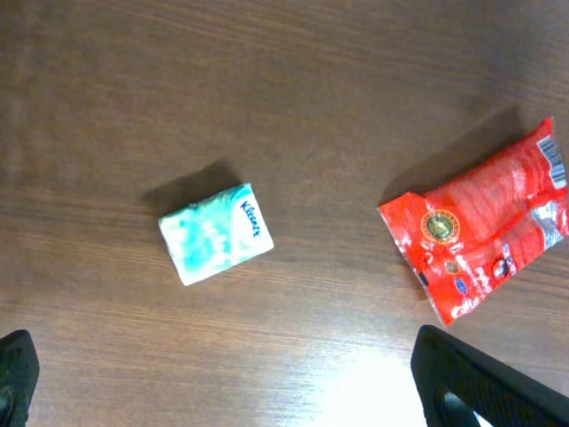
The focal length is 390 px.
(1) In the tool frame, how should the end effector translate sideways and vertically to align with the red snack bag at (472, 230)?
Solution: In the gripper frame, pointing the fingers straight at the red snack bag at (472, 230) calls for a shift of 0.200 m to the right and 0.077 m down.
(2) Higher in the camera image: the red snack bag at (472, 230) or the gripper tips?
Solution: The red snack bag at (472, 230) is higher in the camera image.
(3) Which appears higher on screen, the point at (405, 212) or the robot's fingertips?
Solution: The point at (405, 212) is higher in the image.
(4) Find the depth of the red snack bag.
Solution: The camera is 0.311 m from the red snack bag.
